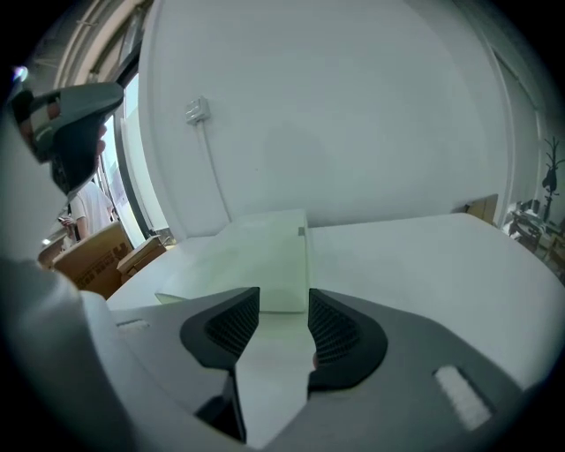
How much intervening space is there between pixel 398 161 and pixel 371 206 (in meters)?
0.193

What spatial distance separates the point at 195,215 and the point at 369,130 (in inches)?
29.79

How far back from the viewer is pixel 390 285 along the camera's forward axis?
7.30 inches

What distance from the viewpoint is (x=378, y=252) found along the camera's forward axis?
0.262m

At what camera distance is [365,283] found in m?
0.205

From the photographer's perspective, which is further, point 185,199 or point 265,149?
point 185,199

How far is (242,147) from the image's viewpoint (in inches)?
16.28

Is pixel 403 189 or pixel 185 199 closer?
pixel 403 189

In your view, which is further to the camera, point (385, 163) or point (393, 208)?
point (393, 208)

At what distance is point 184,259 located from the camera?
0.413 meters

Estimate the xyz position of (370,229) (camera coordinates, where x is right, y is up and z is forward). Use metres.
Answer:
(0.242, -0.019, 0.340)

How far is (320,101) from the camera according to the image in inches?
12.77

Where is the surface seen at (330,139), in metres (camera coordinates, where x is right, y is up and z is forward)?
(0.146, 0.265, 0.371)

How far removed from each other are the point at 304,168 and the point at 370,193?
250 mm

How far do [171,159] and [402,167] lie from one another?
3.008 ft

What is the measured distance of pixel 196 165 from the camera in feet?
1.478

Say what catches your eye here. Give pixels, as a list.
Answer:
- pale green folder (264, 260)

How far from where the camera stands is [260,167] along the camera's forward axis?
0.434 metres
